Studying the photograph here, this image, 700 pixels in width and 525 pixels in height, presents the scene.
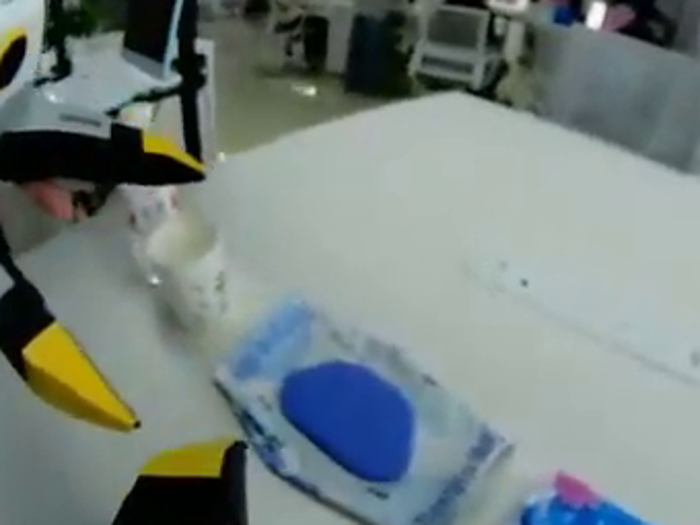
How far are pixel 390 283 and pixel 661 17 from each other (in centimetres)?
244.4

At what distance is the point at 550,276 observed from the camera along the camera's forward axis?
16.98 inches

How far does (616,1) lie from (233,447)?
3.395 m

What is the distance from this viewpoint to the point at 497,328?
1.232 ft

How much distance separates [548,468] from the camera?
259mm

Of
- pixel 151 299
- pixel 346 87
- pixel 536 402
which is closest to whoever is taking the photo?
pixel 536 402

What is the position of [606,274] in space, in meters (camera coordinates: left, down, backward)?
(-0.286, 0.015, -0.430)

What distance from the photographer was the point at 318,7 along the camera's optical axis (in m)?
3.780

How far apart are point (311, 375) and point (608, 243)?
40.2 cm

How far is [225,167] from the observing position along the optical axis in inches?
25.77

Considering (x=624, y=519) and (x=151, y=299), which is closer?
(x=624, y=519)

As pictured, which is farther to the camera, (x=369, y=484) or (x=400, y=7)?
(x=400, y=7)

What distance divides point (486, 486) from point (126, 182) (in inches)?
11.48

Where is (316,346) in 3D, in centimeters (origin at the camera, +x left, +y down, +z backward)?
(2.9, 6.6, -34.7)

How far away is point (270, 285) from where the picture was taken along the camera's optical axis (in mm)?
433

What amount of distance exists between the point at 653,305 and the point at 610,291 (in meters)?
0.053

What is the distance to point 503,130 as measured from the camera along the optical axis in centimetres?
80.7

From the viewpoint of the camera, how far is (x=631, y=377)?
12.33 inches

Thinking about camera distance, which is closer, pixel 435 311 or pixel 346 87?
pixel 435 311

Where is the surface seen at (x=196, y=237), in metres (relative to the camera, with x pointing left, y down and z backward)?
(0.144, -0.021, -0.387)

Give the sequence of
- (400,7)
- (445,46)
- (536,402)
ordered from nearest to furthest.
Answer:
1. (536,402)
2. (445,46)
3. (400,7)

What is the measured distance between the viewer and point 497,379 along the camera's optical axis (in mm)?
329

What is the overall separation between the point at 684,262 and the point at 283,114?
302.7 centimetres
